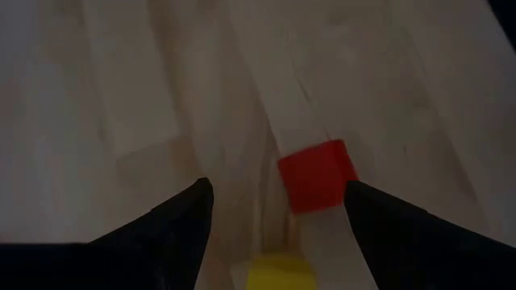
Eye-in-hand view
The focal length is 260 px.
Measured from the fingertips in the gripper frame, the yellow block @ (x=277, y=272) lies 0.003 m to the left, 0.031 m down and 0.012 m back.
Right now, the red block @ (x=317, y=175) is 0.025 m from the gripper tips.
